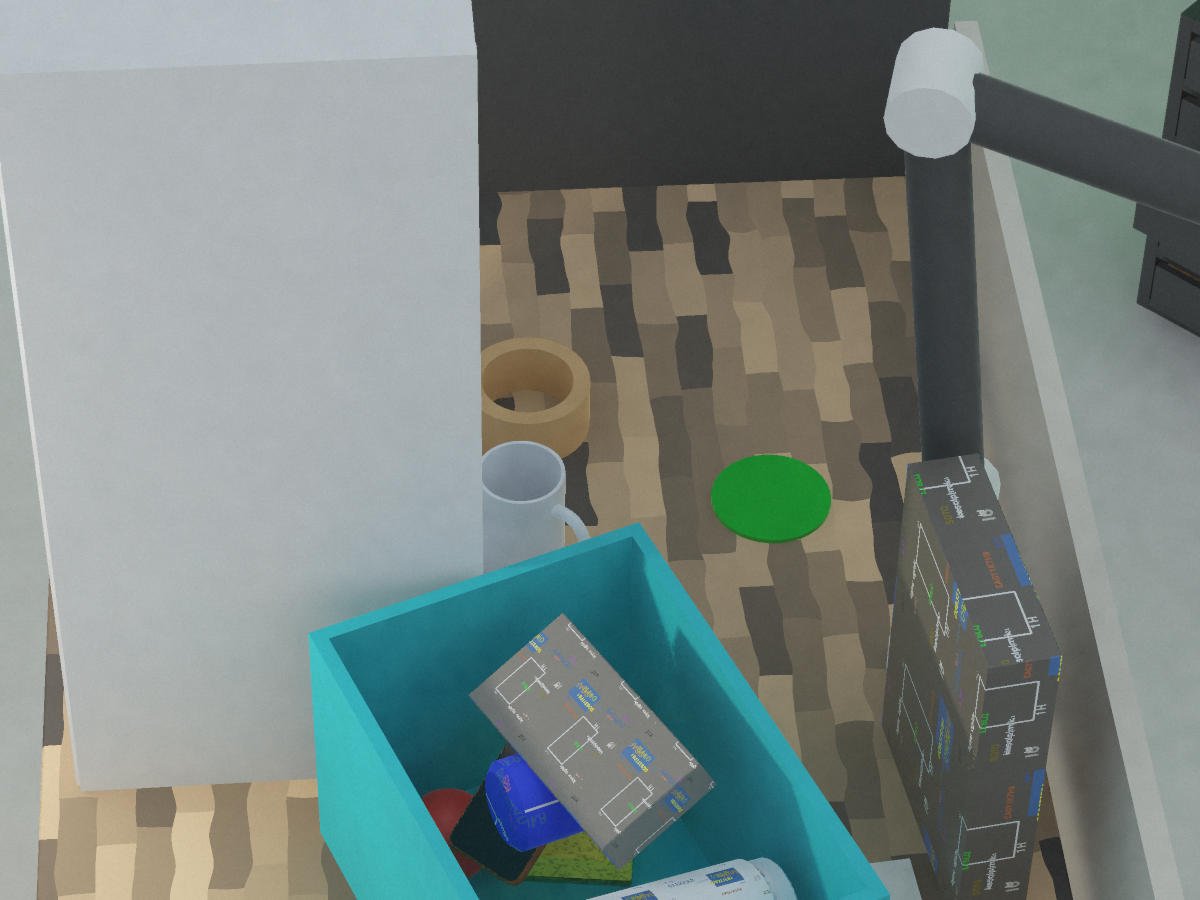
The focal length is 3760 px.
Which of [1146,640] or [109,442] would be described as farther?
[1146,640]

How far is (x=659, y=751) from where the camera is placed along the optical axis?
258.7 cm

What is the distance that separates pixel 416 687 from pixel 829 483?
49.5cm

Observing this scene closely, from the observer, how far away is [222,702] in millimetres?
2780

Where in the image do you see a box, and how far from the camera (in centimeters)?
[968,682], 261.3 centimeters

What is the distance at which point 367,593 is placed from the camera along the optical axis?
8.892 ft

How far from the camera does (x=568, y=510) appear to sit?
115.35 inches

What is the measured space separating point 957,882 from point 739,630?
0.33 meters

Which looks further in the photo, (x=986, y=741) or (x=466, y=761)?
(x=466, y=761)

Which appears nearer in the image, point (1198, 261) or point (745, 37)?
point (745, 37)

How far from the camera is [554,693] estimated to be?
2643 mm

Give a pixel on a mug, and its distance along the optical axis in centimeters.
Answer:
(524, 504), 291.7 centimeters

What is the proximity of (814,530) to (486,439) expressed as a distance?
0.28 metres

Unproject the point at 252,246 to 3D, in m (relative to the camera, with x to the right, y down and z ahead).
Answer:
(-0.228, -0.133, 2.469)

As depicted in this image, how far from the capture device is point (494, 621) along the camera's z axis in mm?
2723

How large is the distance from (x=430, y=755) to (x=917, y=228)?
1.797ft

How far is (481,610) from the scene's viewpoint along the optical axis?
2708mm

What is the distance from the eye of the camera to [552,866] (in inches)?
108.76

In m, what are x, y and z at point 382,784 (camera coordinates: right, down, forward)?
(-0.150, 0.230, 2.591)
